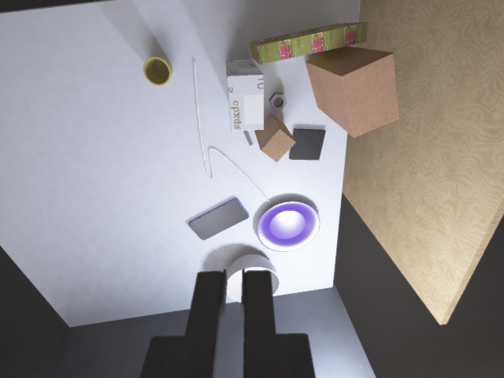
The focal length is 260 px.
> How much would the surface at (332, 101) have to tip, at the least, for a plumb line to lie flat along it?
about 0°
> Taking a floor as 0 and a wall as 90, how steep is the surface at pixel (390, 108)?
about 0°
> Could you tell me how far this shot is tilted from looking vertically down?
about 32°
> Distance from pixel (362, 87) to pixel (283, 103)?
about 0.198 metres
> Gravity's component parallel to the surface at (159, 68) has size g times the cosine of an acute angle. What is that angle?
about 90°
